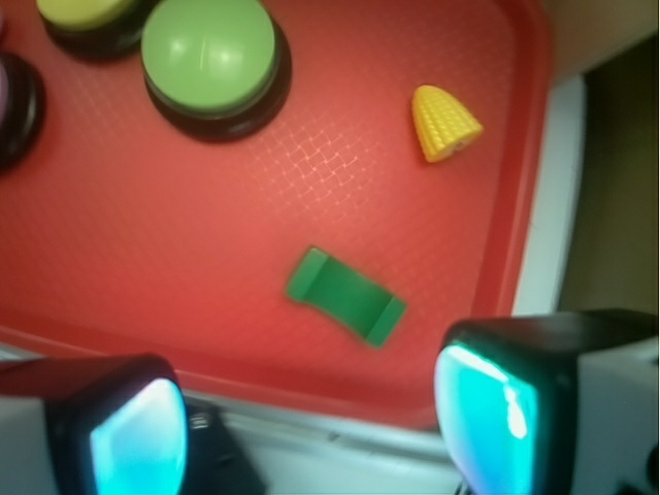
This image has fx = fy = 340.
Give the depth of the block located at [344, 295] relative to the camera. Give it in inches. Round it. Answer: 8
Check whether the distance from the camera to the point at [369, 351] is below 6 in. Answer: No.
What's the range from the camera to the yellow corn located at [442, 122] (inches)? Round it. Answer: 7
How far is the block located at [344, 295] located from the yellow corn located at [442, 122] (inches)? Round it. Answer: 4
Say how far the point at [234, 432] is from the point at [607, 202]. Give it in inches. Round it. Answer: 11
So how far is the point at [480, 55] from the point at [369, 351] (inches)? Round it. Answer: 8
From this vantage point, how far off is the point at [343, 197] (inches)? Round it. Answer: 8
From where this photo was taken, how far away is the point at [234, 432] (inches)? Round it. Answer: 8
